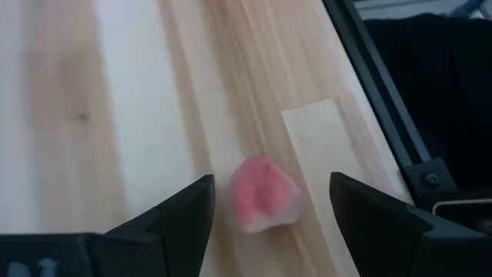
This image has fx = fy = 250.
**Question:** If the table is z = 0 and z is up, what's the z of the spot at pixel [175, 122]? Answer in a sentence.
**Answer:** It's 0.0 inches up.

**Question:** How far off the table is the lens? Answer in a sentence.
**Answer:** It's 4.8 inches up.

